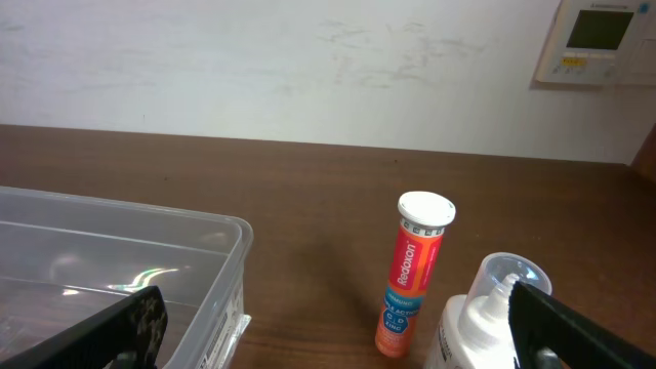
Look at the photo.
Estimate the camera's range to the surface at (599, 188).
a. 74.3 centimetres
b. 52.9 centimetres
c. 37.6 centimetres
b.
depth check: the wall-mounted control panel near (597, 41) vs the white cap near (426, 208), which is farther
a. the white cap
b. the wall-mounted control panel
b.
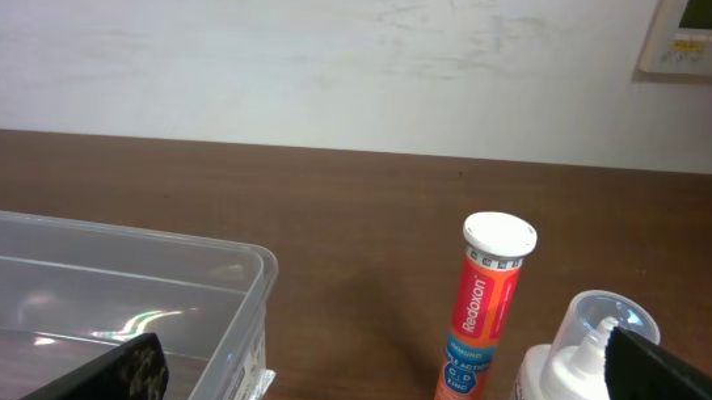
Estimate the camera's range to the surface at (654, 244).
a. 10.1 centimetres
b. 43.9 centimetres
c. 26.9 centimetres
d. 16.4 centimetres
b.
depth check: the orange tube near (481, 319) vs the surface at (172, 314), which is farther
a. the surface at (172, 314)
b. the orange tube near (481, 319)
a.
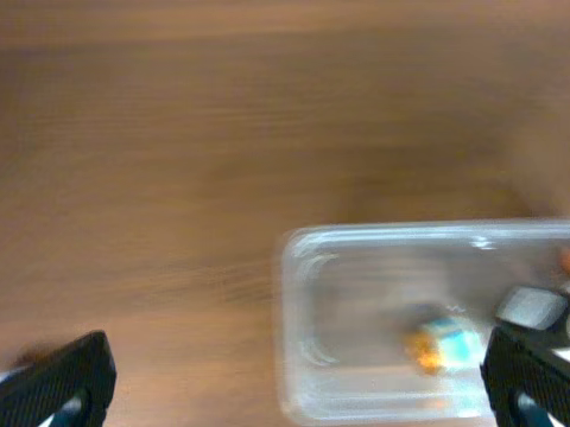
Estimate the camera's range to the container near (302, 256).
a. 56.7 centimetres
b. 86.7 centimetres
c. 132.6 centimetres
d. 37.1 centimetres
d.
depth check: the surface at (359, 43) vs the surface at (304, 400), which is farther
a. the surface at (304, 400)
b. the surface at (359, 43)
b.
